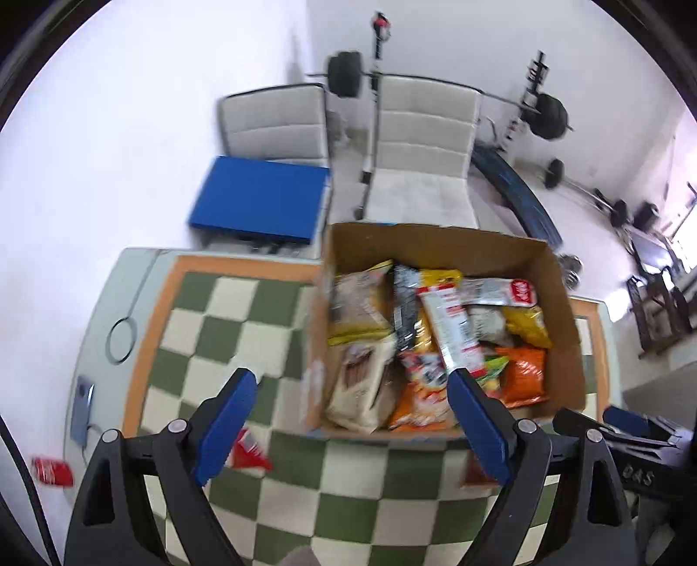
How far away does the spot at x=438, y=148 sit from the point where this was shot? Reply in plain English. 86.7cm from the camera.
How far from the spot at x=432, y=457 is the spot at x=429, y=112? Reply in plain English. Around 98.3cm, point to point.
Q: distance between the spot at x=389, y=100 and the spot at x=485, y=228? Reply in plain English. Estimated: 91.1cm.
